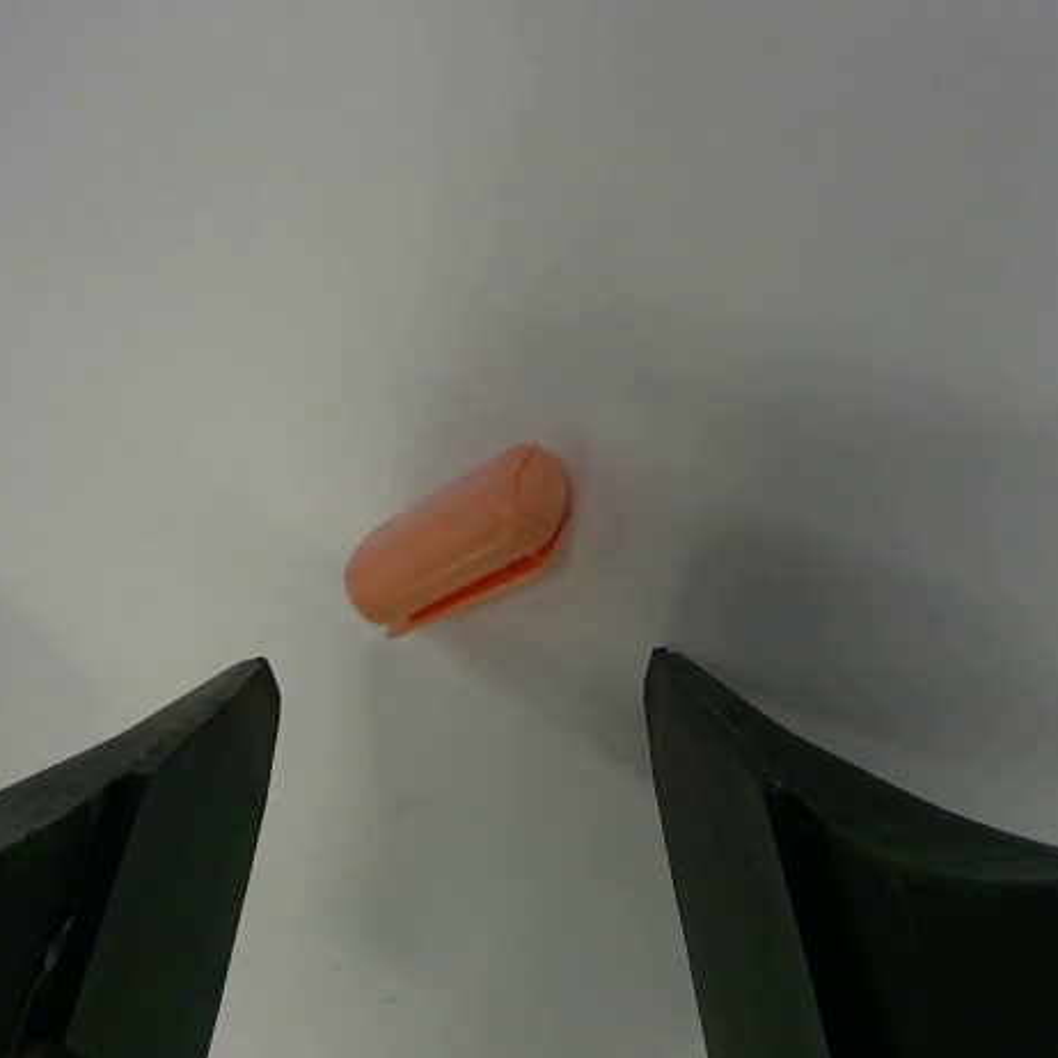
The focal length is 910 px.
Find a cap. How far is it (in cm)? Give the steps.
Location: (459, 537)
Edge pixels: (433, 492), (493, 592)
Apparent span = sqrt((493 - 433)^2 + (592 - 492)^2) = 117 px
Actual span: about 2.2 cm
Depth = focal length * actual span / apparent span = 910 * 2.2 / 117 = 17.1 cm
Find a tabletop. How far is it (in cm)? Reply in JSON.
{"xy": [30, 275], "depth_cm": 24.0}
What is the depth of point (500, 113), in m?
0.155
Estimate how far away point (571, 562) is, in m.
0.159
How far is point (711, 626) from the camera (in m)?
0.147
